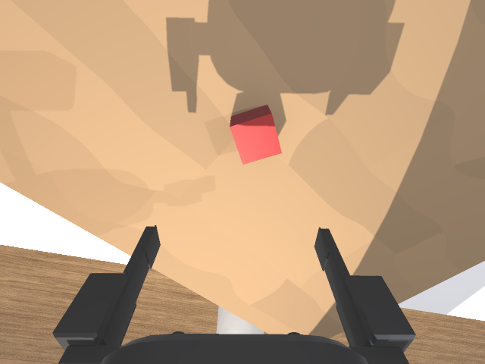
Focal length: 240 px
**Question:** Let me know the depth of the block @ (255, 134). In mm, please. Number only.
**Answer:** 177

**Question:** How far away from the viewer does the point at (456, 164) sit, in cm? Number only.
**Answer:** 22.7

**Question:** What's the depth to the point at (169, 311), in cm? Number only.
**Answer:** 164.7

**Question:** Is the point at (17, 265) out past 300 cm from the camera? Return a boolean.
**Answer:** false

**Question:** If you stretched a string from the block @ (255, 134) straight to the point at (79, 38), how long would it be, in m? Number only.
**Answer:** 0.146

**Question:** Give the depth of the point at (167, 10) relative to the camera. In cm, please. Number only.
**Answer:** 16.7

